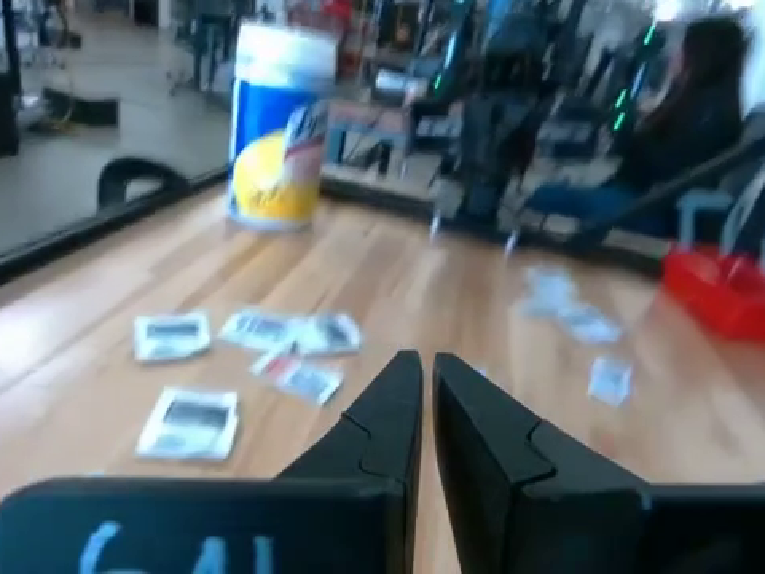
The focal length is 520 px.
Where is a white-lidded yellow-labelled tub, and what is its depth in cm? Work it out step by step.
Position in the image: (286, 56)
Edges: (233, 123), (325, 131)
Apparent span = sqrt((325 - 233)**2 + (131 - 123)**2) = 92 px
Physical span ~ 10.1 cm
Distance = focal length * physical span / apparent span = 520 * 10.1 / 92 = 57.1 cm
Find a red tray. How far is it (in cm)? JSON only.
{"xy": [751, 308], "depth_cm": 55.4}
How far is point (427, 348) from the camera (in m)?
0.437
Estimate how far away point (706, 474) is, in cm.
35.1
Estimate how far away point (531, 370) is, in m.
0.434
